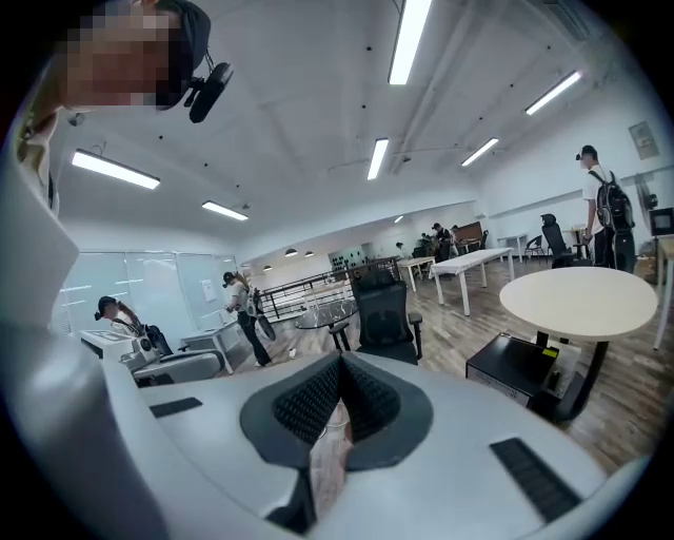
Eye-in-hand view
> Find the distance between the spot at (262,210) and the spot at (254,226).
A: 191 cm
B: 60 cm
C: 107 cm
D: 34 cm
B
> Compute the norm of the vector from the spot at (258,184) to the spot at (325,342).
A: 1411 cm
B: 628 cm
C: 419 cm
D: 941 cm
C
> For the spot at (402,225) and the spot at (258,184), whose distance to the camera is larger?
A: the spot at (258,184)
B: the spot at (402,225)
B
